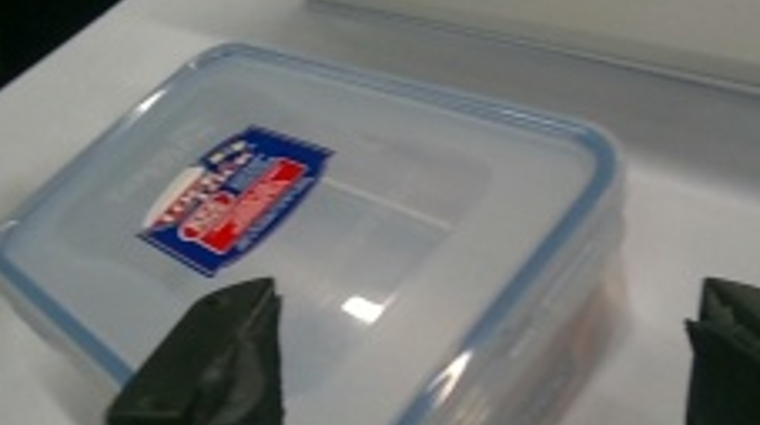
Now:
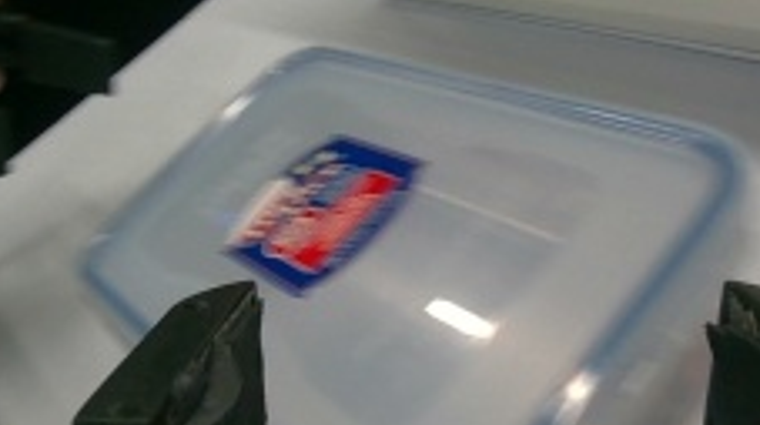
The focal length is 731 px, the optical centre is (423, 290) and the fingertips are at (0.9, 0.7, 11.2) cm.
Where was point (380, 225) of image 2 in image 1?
[287, 210]
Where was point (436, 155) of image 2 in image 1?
[343, 146]
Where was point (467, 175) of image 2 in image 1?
[368, 167]
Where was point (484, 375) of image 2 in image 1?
[377, 349]
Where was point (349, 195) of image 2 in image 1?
[260, 182]
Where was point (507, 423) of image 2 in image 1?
[400, 390]
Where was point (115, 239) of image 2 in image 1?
[26, 225]
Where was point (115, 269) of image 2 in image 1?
[26, 254]
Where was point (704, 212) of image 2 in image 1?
[580, 198]
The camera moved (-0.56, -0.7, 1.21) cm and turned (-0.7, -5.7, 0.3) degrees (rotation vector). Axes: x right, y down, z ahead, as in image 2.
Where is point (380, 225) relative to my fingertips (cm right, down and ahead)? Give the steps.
Match in image 1: (287, 210)
Lens distortion: small
With the camera's turn undone = (287, 210) rotated by (0.7, 5.7, -0.3) degrees = (361, 203)
Shift in y = 203 - 225 = -22 px
Pixels from centre = 203 - 290 = -87 px
Depth = (focal length × move down - pixels from centre × move ahead) / shift = (731 × (-0.7) - (-87) × 1.21) / (-22) = (-511.7 - (-105.27)) / (-22) = -406.43 / (-22) = 18.5 cm
Right of the camera = (x - centre x) × depth / focal length = (380 - 423) × 18.5 / 731 = -1.1 cm
Down from the camera = (y - centre y) × depth / focal length = (225 - 290) × 18.5 / 731 = -1.6 cm
Offset = (right, down, depth) - fingertips = (-1.1, -1.6, 18.5) - (0.9, 0.7, 11.2) = (-2.0, -2.3, 7.3) cm
Would closing now pinch that exact spot? no
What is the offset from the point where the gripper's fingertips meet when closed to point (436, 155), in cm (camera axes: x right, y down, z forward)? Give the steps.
Match in image 1: (343, 146)
Lens distortion: small
With the camera's turn undone = (343, 146) rotated by (0.7, 5.7, -0.3) degrees = (415, 138)
Shift in x = 415 - 436 = -21 px
Pixels from centre = 415 - 423 = -8 px
Depth = (focal length × move right - pixels from centre × move ahead) / shift = (731 × (-0.56) - (-8) × 1.21) / (-21) = (-409.36 - (-9.68)) / (-21) = -399.68 / (-21) = 19.0 cm
Right of the camera = (x - centre x) × depth / focal length = (436 - 423) × 19.0 / 731 = 0.3 cm
Down from the camera = (y - centre y) × depth / focal length = (155 - 290) × 19.0 / 731 = -3.5 cm
Offset = (right, down, depth) - fingertips = (0.3, -3.5, 19.0) - (0.9, 0.7, 11.2) = (-0.6, -4.2, 7.8) cm
Would closing now pinch that exact spot? no
